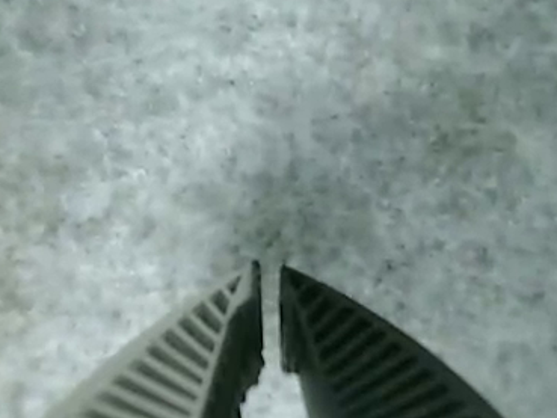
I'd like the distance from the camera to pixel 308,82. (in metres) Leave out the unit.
0.113
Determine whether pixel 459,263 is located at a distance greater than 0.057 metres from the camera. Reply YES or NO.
YES
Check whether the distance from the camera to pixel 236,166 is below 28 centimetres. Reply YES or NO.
YES
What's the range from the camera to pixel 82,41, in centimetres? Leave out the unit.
11.1
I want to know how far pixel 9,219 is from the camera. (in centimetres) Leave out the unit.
12.0
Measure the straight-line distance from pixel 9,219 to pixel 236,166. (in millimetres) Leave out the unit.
39
